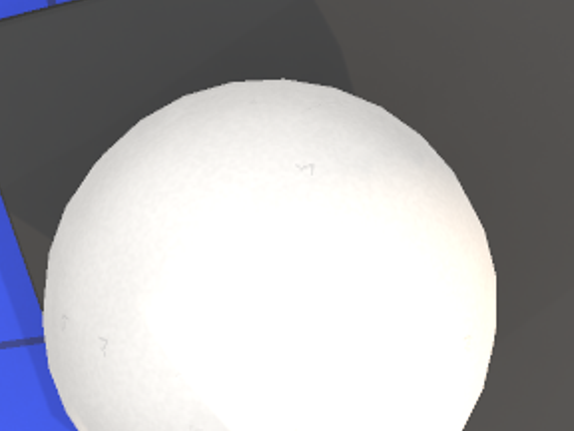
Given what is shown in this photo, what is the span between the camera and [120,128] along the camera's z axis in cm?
17.8

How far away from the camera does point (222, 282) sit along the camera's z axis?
11.8cm

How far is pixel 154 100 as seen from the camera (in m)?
0.176

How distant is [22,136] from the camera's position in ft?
0.586

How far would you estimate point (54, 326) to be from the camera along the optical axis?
0.134 m

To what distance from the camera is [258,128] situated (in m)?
0.128

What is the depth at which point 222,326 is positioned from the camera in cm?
11.8

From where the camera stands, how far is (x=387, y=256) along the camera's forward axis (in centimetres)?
12.2

